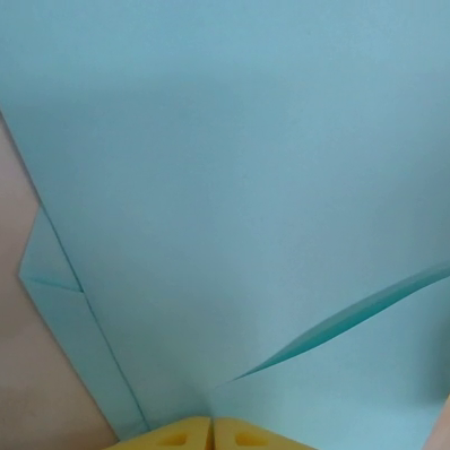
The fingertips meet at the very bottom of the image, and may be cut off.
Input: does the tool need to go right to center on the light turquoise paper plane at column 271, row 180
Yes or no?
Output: yes
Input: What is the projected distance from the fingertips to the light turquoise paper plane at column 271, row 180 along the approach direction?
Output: roughly 0.026 m
